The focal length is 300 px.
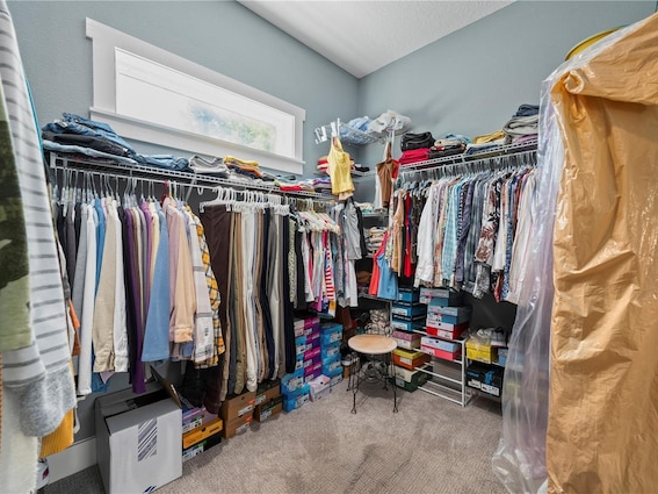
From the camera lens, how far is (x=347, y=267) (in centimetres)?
262

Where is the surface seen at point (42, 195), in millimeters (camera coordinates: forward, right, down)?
(536, -503, -90)

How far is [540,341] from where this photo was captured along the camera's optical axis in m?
1.23

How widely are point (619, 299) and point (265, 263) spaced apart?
1.70 meters

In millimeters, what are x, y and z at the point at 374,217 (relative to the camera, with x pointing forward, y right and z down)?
(3256, 500, -318)

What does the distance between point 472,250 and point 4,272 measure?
2101mm

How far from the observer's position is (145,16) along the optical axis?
76.7 inches

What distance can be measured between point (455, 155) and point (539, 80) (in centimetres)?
84

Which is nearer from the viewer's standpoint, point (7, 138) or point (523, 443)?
point (7, 138)

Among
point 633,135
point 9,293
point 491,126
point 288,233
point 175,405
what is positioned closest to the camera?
point 9,293

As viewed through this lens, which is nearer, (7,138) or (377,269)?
(7,138)

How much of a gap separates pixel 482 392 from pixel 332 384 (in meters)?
1.17

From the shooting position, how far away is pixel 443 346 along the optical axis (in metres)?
2.31

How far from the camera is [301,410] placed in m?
2.19

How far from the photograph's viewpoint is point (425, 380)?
255cm

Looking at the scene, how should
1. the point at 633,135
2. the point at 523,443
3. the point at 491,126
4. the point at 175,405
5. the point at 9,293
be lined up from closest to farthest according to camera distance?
the point at 9,293
the point at 633,135
the point at 523,443
the point at 175,405
the point at 491,126

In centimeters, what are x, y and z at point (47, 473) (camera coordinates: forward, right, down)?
(141, -130, 104)

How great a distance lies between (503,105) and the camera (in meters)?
2.41

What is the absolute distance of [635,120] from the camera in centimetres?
99

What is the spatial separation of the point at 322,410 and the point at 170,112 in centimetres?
240

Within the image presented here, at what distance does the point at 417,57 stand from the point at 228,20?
5.77 feet

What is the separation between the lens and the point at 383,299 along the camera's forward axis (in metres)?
2.62

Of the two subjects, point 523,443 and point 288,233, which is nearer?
point 523,443
